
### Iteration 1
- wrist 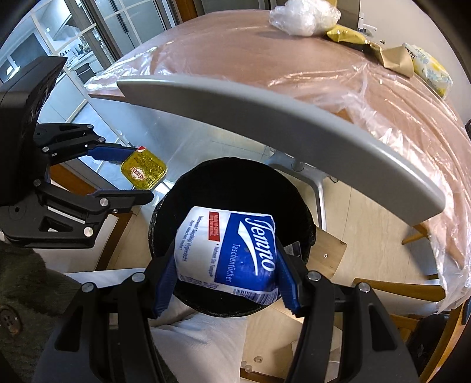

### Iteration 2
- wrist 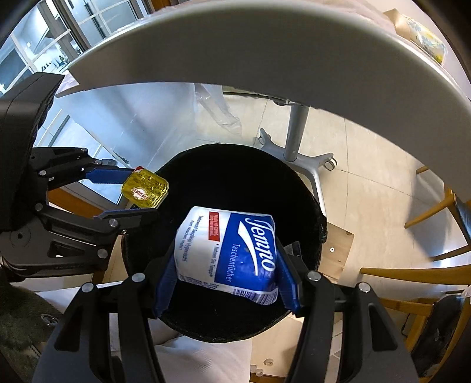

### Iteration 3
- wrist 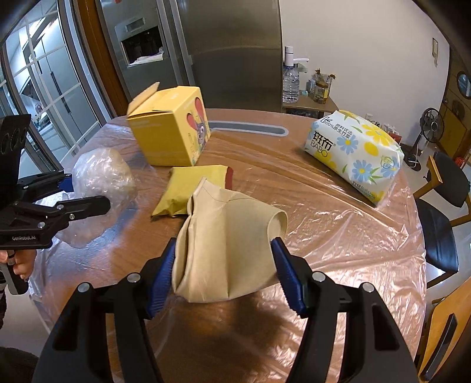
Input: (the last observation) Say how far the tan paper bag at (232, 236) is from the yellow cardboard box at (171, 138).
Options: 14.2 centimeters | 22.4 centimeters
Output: 14.2 centimeters
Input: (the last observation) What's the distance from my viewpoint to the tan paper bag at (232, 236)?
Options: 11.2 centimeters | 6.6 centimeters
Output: 11.2 centimeters
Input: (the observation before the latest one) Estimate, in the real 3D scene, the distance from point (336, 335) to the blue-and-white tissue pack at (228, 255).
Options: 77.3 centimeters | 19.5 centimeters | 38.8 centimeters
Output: 77.3 centimeters
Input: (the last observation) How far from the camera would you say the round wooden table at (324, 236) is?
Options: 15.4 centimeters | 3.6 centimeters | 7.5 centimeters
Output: 15.4 centimeters
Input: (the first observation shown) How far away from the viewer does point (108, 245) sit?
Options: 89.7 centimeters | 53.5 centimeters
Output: 89.7 centimeters
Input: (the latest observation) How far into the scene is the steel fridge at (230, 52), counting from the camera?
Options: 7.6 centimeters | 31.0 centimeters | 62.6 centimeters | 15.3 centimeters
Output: 62.6 centimeters
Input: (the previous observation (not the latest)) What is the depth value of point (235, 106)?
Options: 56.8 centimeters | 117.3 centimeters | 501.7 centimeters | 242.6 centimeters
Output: 117.3 centimeters
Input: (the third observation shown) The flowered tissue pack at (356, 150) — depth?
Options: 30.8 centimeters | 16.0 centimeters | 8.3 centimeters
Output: 16.0 centimeters
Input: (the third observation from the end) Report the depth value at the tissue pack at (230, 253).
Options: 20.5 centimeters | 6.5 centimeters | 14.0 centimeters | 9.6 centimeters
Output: 9.6 centimeters
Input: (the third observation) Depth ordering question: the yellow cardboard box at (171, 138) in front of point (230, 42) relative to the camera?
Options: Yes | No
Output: Yes
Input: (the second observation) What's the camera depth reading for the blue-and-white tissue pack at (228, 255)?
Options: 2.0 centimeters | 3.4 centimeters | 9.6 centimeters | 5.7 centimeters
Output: 9.6 centimeters
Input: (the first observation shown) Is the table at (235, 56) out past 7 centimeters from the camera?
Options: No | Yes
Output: Yes
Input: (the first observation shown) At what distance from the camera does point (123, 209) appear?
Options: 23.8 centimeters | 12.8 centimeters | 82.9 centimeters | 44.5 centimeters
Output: 12.8 centimeters
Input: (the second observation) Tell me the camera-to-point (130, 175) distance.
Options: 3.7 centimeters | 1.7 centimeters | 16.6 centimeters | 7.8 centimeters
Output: 16.6 centimeters
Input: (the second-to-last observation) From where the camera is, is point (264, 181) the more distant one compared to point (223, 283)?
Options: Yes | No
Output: Yes
